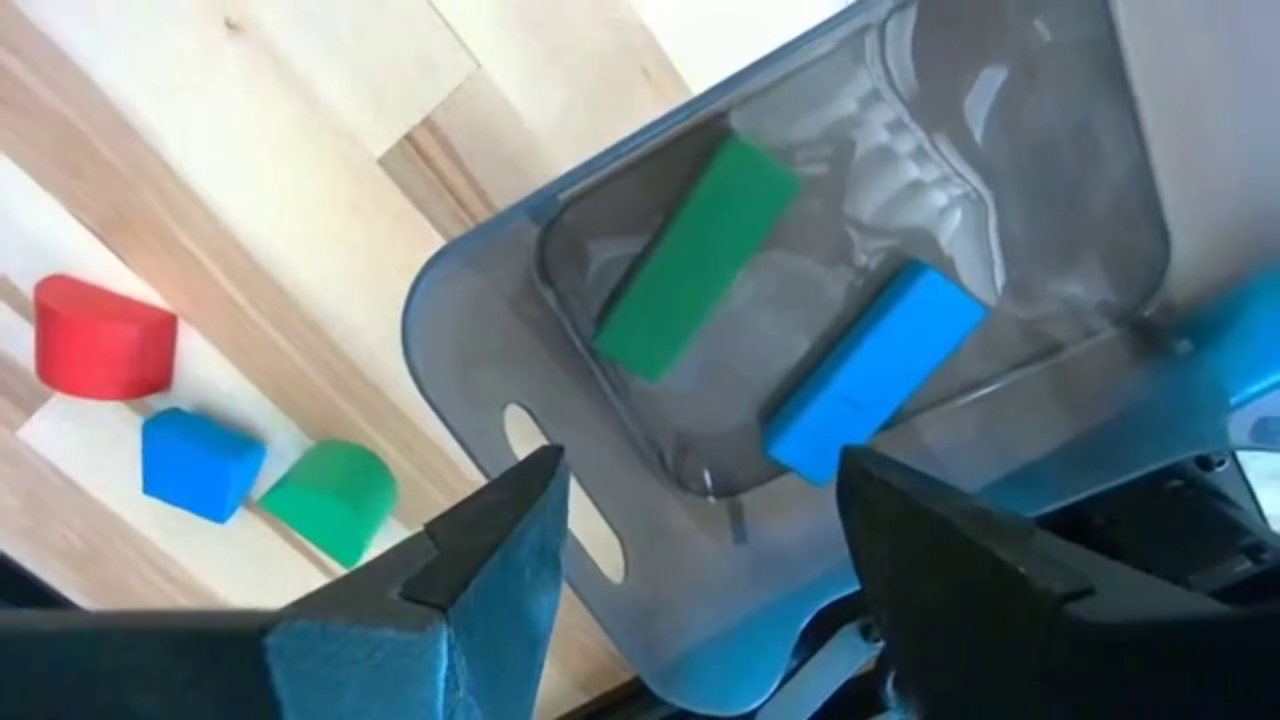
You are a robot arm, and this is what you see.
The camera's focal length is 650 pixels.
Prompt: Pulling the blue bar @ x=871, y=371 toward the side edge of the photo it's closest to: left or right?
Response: right

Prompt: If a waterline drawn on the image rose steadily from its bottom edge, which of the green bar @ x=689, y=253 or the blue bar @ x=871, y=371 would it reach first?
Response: the blue bar

